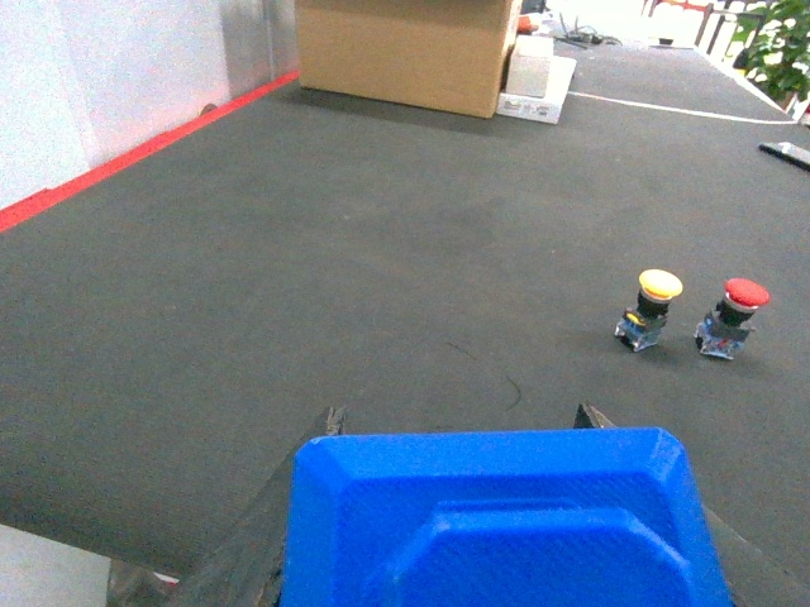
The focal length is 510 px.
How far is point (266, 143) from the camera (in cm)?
89.9
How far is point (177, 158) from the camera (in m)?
0.82
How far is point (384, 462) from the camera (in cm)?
6.1
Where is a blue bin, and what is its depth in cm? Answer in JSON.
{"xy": [570, 517], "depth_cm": 5.6}
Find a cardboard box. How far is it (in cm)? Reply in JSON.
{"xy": [519, 106], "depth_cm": 112.0}
